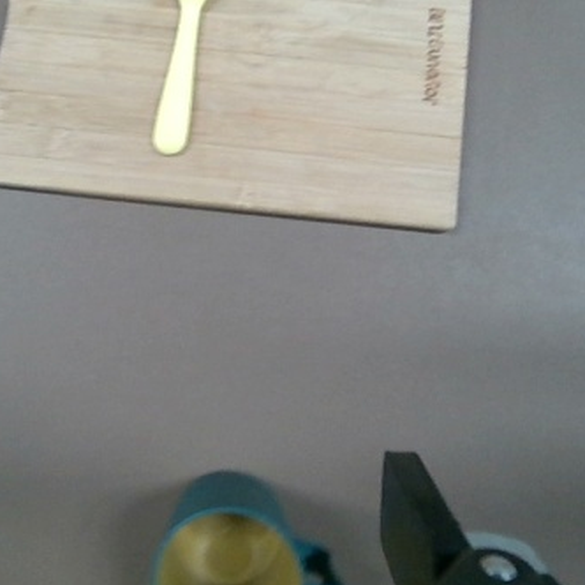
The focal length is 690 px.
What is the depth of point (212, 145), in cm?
47.0
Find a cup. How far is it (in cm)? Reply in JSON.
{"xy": [238, 582], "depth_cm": 41.7}
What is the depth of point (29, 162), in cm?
46.9
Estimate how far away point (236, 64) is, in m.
0.476
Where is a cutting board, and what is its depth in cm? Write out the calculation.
Location: (328, 108)
Endpoints: (6, 21), (465, 67)
Span in pixels = √((465 - 6)² + (67 - 21)²) = 461 px
Physical span ≈ 32.4 cm
Distance from the camera = focal length · physical span / span in pixels = 690 · 32.4 / 461 = 48.5 cm
